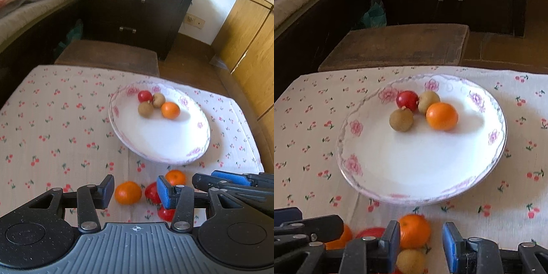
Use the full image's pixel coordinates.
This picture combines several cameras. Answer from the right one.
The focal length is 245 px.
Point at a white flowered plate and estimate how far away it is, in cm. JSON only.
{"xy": [418, 173], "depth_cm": 25.9}
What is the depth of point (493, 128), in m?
0.252
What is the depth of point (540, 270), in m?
0.068
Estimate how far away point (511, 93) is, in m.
0.309
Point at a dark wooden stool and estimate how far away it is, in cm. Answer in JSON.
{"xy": [398, 45], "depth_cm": 42.0}
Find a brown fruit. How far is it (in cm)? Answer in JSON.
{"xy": [411, 263], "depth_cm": 19.5}
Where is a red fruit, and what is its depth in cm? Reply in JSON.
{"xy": [407, 99], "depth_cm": 29.3}
